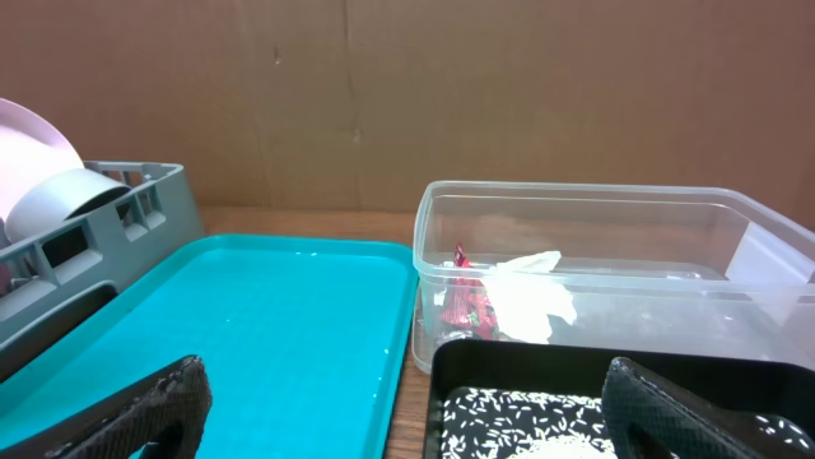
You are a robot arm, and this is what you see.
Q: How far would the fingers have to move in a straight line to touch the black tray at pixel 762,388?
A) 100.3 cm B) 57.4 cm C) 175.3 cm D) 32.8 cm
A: D) 32.8 cm
